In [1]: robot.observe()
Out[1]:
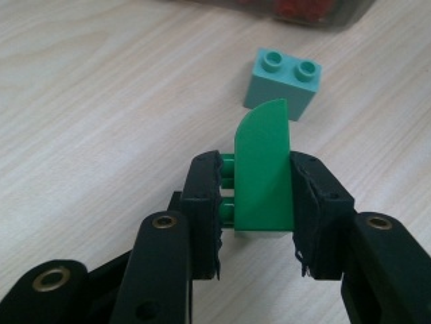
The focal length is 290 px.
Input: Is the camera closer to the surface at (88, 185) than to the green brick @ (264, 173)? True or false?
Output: False.
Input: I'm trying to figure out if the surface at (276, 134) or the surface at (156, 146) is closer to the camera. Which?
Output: The surface at (276, 134).
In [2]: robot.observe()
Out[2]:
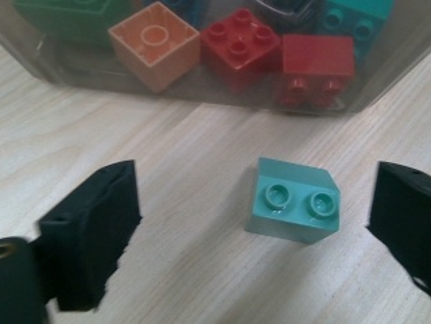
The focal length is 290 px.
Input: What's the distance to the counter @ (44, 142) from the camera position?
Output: 15.1 cm.
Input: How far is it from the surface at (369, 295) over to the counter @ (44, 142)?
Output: 16.8 cm.
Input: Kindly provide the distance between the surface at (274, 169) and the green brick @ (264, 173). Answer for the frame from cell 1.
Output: 0.3 cm.
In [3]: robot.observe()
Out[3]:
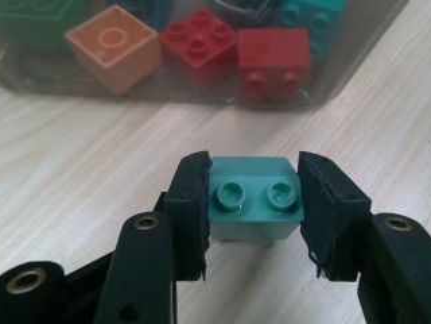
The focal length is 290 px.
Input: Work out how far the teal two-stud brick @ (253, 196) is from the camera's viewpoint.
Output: 8.6 cm.
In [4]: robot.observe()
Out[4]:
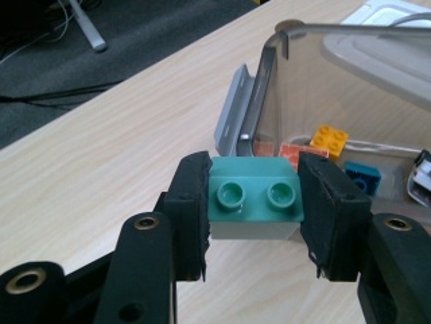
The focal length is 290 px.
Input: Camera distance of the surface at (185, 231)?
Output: 7.5 cm.
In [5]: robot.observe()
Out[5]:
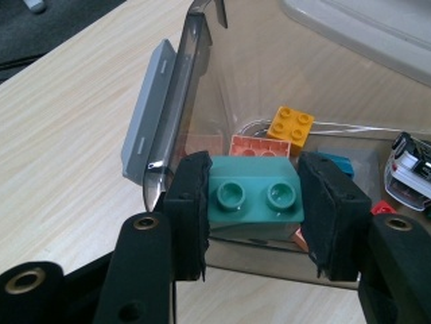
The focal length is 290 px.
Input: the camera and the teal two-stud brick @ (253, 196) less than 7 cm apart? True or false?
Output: False.
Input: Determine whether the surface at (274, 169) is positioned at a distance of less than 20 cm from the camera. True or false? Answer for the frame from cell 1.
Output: True.
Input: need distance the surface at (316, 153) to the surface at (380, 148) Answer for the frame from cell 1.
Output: 3.7 cm.
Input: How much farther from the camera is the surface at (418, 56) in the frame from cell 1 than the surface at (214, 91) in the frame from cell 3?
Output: 3.6 cm.
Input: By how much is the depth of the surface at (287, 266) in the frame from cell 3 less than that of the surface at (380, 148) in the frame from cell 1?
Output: 3.5 cm.
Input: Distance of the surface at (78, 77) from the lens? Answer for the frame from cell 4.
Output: 146.7 cm.
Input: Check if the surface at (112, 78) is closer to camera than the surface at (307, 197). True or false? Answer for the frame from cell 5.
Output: False.
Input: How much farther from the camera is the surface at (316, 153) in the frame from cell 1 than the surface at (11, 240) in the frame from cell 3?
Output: 2.6 cm.
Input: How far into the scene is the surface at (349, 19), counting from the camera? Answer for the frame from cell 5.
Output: 31.0 cm.
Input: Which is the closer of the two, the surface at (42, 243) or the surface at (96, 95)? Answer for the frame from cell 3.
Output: The surface at (42, 243).
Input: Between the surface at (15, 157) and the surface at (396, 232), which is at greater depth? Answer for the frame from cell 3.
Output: The surface at (15, 157).
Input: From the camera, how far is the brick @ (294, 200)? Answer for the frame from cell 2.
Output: 10.8 cm.
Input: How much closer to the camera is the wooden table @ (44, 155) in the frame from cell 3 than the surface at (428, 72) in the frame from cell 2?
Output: 2.4 cm.
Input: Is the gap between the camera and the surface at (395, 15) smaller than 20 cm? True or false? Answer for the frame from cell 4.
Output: False.
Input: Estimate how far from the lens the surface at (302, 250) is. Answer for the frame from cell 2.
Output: 12.8 cm.
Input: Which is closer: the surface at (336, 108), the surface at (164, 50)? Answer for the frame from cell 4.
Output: The surface at (336, 108).
